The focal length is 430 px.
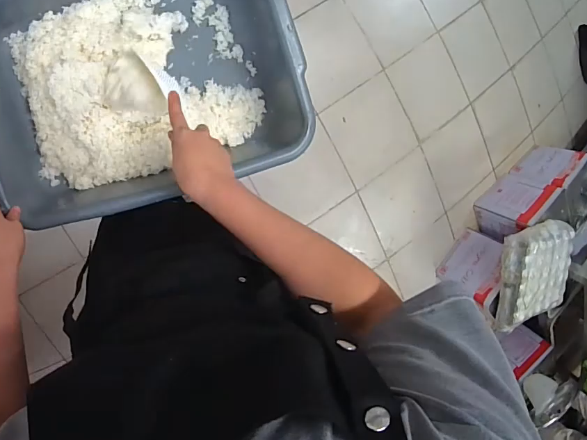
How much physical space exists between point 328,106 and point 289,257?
3.555ft

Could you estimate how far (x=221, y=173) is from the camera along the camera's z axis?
0.486 metres

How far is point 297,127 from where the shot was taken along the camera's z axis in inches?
25.24

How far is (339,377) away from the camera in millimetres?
244

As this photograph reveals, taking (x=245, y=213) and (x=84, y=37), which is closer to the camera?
(x=245, y=213)

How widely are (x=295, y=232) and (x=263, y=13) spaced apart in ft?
1.239

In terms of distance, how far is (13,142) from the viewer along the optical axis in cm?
56.6

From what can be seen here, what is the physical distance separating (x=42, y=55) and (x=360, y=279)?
58.5 centimetres

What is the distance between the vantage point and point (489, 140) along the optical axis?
5.439 feet

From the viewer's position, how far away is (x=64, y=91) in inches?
22.08

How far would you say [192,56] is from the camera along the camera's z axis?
679 mm

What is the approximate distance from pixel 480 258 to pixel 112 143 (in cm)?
144.2

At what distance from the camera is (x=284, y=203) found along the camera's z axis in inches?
58.41

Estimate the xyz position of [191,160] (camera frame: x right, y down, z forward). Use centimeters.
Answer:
(-11.6, -6.9, 47.8)

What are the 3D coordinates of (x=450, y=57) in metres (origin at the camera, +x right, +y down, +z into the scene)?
(0.646, -0.575, 1.500)

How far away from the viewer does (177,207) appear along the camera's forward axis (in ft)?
1.903

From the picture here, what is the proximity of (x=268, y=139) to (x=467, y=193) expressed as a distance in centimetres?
123.8

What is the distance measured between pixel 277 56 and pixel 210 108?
0.144 m

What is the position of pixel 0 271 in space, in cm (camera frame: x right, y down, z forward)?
(-34.4, 7.5, 42.7)
